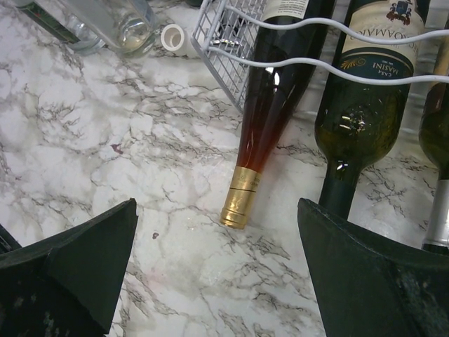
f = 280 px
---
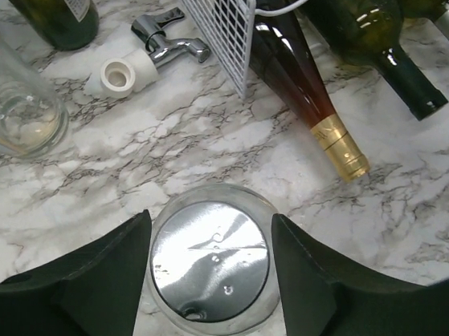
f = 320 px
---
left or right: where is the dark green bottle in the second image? right
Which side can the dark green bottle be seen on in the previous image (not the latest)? right
